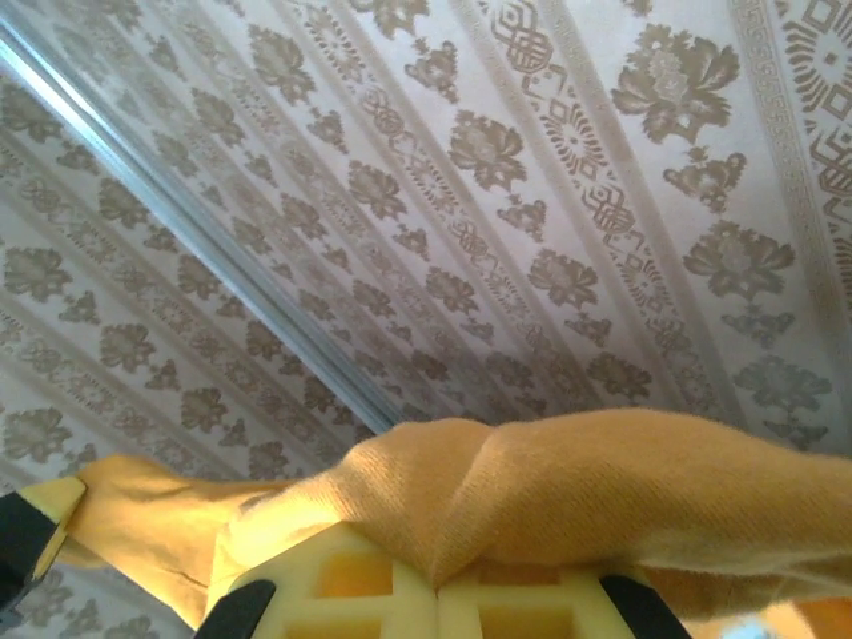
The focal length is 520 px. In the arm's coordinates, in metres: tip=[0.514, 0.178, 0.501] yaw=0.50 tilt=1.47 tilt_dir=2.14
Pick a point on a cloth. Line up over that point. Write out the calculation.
Cloth: pixel (735, 522)
Spot straight below the gripper: (436, 517)
Gap right in the image: about 0.044 m
Gap up in the image: about -0.020 m
Image right, in the arm's axes = (cos(yaw), sin(yaw)) = (cos(0.50), sin(0.50)) = (0.878, 0.479)
Image up, in the arm's axes = (-sin(yaw), cos(yaw)) = (-0.479, 0.878)
Move = gap right * image right + gap up * image up = 0.044 * (0.878, 0.479) + (-0.020) * (-0.479, 0.878) = (0.048, 0.004) m
New position = tip + move = (0.514, 0.178) + (0.048, 0.004) = (0.562, 0.182) m
Distance to move = sqrt(0.048^2 + 0.004^2) = 0.048 m
Lined up to begin with (within 0.02 m)? 0.048 >= 0.02, so no
